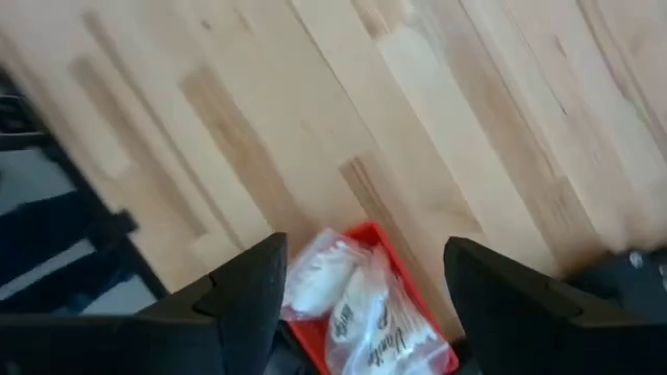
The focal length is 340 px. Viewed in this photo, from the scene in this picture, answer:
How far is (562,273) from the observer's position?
1.042 ft

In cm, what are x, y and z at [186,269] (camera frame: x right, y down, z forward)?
(-15.6, 8.4, 35.4)

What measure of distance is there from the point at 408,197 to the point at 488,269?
24.1cm

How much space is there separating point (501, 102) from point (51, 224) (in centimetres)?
46.9

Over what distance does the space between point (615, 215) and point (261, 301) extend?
35.3 cm

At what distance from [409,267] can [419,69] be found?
18.5 cm

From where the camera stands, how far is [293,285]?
0.280 meters

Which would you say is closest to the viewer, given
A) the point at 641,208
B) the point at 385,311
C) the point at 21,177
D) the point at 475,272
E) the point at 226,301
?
the point at 226,301

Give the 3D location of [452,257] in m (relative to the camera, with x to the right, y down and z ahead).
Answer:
(0.035, 0.020, 0.098)

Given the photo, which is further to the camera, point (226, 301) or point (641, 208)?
point (641, 208)

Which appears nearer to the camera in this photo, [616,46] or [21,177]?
[616,46]

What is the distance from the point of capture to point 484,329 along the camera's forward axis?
82mm

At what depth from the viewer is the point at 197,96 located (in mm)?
319

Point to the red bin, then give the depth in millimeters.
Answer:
(416, 302), 288 millimeters

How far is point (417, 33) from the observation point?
291 millimetres

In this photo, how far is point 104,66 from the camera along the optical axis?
32.2cm

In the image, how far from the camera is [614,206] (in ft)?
0.991

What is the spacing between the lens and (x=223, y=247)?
0.345m
